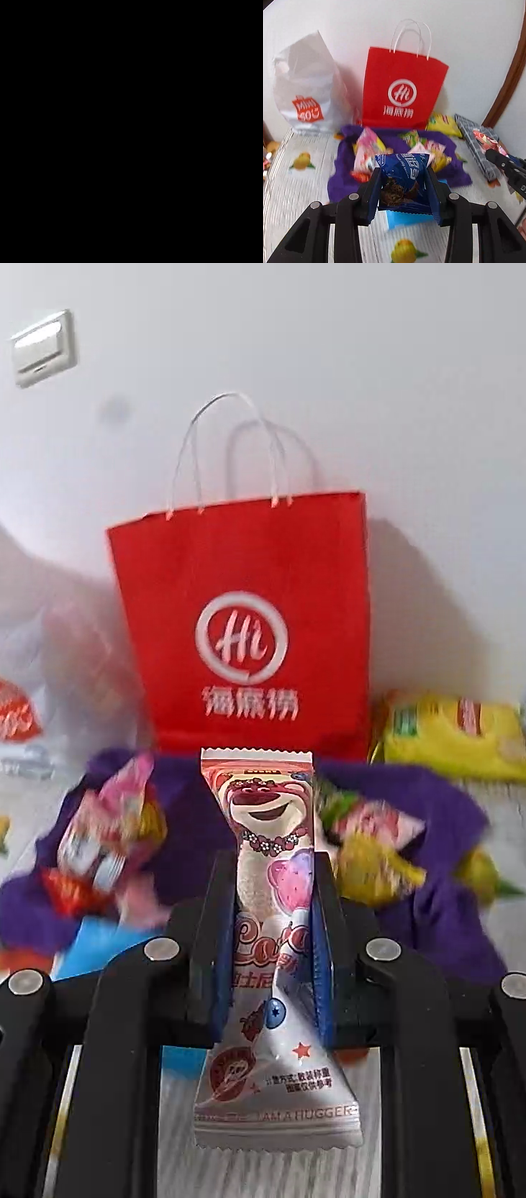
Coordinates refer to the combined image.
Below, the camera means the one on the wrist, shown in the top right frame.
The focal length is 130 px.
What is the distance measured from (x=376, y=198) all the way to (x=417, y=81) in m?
0.338

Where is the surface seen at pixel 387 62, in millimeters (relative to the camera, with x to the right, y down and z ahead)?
(-22, -179, 315)

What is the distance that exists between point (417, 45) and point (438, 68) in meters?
0.137

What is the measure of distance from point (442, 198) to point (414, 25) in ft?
1.545

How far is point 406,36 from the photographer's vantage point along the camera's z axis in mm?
356

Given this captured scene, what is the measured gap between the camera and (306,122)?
344 mm

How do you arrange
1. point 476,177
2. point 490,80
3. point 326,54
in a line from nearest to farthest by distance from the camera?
1. point 326,54
2. point 476,177
3. point 490,80

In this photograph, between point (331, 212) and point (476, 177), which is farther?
point (476, 177)

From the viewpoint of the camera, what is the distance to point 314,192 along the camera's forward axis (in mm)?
249

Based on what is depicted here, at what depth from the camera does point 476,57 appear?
417 mm

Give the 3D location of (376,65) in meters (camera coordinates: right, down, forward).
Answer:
(-0.048, -0.173, 0.317)

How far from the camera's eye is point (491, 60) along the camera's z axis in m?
0.422

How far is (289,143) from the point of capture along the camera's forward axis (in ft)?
1.102

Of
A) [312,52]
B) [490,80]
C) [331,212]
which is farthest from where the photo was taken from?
[490,80]

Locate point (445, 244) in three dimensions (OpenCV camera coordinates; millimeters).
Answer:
(108, 249, 198)

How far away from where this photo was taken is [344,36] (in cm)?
32.3

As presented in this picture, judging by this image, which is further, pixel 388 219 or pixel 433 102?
pixel 433 102

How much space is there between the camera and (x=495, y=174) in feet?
1.170

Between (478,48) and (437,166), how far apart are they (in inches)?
19.83

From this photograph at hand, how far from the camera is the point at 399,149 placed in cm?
40.9

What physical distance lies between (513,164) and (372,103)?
1.226 feet

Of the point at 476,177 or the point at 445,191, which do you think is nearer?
the point at 445,191

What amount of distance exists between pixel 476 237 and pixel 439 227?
0.381 ft
